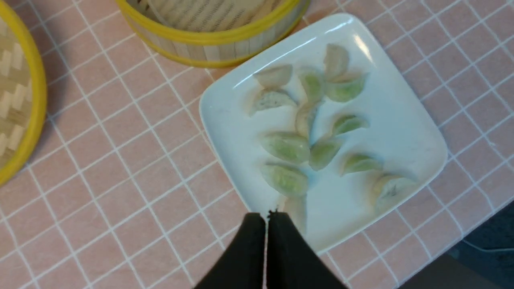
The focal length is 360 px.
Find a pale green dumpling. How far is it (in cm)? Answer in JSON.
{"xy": [284, 145], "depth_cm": 42.5}
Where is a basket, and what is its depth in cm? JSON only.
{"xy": [222, 48], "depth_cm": 41.5}
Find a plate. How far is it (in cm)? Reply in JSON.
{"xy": [402, 137], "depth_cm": 43.9}
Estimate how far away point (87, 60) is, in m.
0.461
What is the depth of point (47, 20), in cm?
47.1
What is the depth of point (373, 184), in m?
0.425
